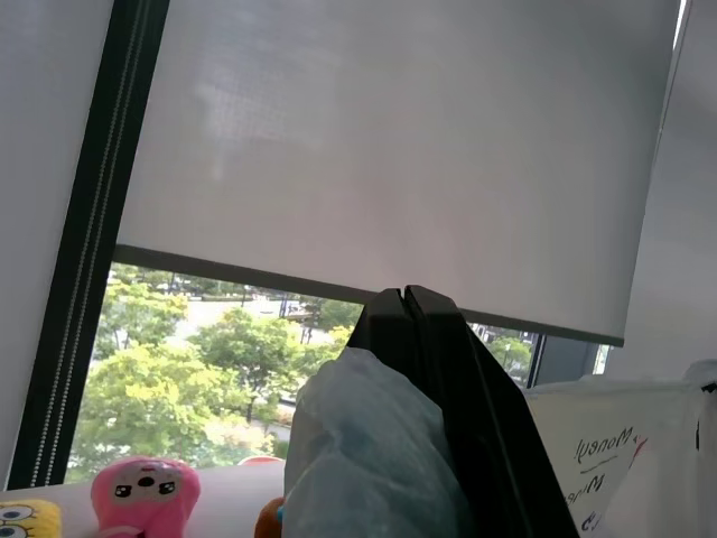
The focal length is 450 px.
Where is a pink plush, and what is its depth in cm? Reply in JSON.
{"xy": [145, 494], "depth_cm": 38.0}
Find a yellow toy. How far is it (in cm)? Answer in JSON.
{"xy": [24, 520], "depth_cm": 32.1}
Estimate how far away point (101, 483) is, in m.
0.384
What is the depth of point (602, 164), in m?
0.956
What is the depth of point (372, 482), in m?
0.063
